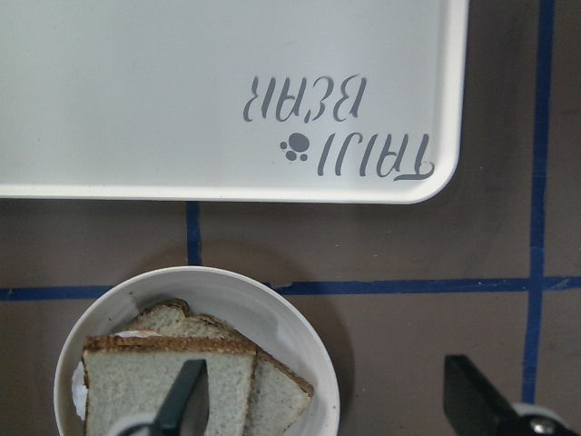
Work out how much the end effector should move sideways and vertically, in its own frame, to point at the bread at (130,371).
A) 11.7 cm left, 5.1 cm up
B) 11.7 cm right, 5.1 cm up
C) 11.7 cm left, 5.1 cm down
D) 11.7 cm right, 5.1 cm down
C)
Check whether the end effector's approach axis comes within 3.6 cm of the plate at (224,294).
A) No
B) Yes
A)
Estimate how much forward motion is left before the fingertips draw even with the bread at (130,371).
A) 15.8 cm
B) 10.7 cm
B)
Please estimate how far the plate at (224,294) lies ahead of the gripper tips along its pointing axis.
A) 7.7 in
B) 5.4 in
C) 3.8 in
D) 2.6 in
B)
